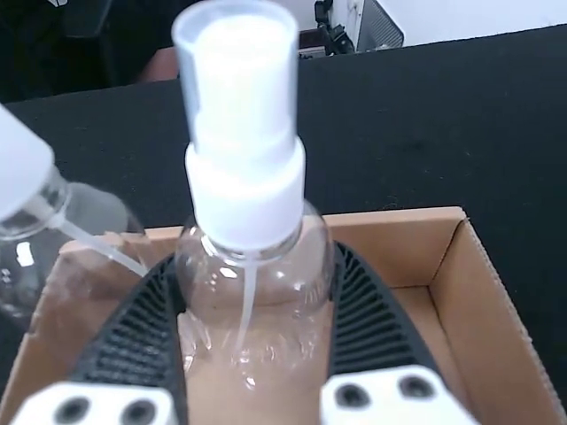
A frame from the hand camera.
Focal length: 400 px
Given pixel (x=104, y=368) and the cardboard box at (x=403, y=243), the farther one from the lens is the cardboard box at (x=403, y=243).
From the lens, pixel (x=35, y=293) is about 9.4 centimetres away.
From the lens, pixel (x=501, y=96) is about 27.0 centimetres away.
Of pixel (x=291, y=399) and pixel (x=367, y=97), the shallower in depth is pixel (x=291, y=399).
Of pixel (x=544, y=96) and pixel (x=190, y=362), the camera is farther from pixel (x=544, y=96).
